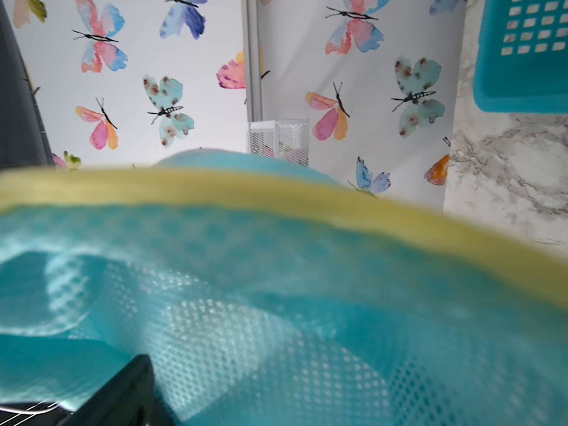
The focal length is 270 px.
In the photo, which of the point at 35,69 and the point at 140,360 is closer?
the point at 140,360

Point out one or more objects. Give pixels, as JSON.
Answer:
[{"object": "yellow piping", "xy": [255, 189]}]

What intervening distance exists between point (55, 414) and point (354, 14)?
1.13 metres

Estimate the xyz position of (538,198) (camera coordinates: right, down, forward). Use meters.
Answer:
(0.312, -0.017, 0.354)

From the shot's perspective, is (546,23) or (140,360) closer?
(140,360)

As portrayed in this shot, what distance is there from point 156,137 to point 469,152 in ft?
2.12

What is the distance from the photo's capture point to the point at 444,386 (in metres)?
0.08

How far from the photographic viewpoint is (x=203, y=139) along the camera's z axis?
24.90 inches

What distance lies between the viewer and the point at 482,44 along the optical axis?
0.955 feet

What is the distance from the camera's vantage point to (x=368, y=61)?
0.58m

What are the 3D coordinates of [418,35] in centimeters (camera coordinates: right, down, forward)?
(26.4, -32.7, 56.0)

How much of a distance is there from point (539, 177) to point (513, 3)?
7.46 inches

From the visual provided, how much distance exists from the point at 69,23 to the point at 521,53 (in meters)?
0.79

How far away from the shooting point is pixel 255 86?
1.843 ft

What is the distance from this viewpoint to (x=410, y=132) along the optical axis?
23.91 inches

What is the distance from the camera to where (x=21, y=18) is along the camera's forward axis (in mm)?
562

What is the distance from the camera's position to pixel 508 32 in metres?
0.28
